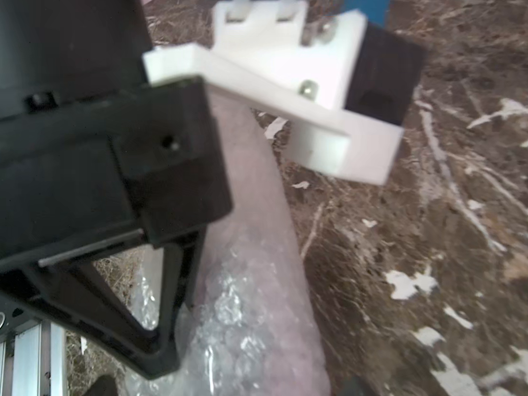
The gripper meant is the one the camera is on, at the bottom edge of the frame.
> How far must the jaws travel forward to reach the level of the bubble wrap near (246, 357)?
1.7 cm
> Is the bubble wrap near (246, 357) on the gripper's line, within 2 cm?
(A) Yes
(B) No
(A)
